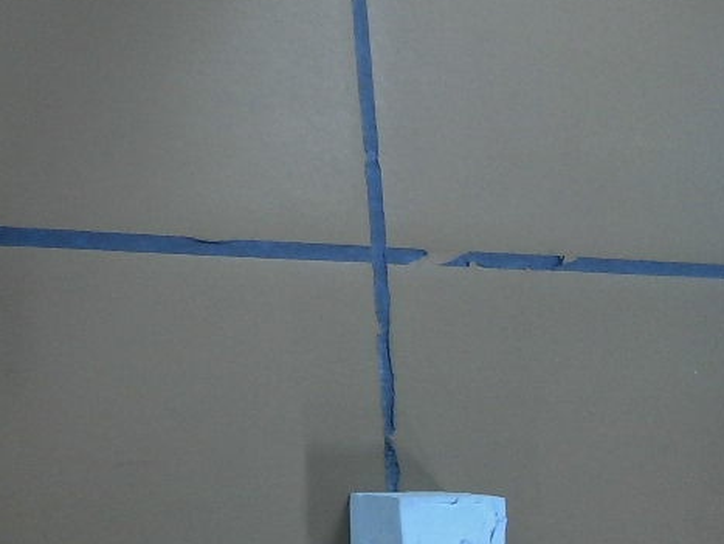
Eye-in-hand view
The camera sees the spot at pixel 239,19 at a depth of 43 centimetres.
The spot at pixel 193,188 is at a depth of 40 centimetres.
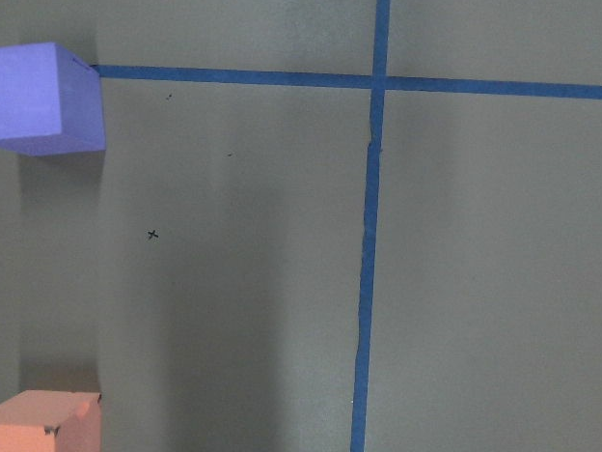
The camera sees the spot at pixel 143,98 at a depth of 34 centimetres.
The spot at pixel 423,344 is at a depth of 34 centimetres.
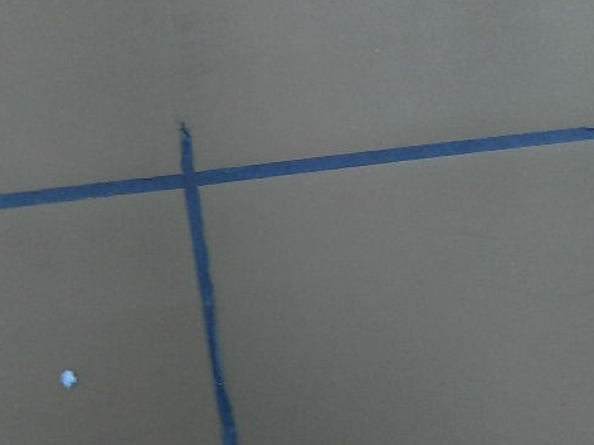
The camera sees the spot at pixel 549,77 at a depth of 45 centimetres.
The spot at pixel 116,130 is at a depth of 40 centimetres.
